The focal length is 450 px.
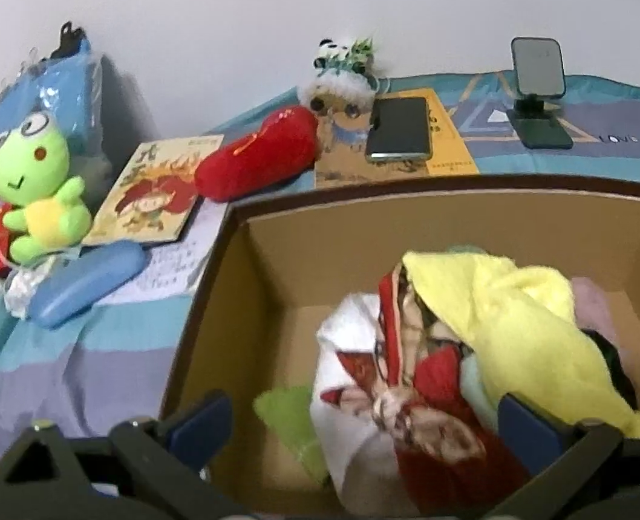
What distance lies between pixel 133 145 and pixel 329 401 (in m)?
0.656

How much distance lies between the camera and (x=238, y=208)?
0.995ft

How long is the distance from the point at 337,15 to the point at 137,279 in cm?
43.5

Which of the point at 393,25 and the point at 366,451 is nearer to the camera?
the point at 366,451

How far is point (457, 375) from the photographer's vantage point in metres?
0.220

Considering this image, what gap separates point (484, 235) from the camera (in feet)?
1.018

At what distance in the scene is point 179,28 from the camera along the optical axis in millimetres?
585

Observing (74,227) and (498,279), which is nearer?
(498,279)

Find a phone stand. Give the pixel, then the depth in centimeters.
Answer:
(537,90), 49.5 centimeters

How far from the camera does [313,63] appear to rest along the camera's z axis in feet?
2.034

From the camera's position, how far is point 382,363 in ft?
0.710

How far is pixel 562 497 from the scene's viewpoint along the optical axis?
0.193 feet

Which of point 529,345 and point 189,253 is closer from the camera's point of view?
point 529,345

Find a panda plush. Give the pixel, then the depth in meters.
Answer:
[340, 66], 0.567 meters

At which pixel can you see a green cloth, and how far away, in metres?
[293, 418], 0.261 metres

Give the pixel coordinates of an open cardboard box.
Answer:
(262, 302)

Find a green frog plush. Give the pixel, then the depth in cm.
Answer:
(37, 187), 47.6 cm

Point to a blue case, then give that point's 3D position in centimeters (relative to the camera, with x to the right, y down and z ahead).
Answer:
(86, 283), at (-25.2, 2.2, 43.8)

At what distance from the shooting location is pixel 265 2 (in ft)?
1.831

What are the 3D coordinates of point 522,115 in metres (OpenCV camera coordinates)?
(0.273, -0.204, 0.554)

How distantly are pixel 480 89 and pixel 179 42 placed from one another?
0.458 metres

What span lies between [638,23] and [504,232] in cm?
52.7

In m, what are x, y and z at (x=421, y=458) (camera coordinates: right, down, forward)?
(0.045, 0.090, 0.187)
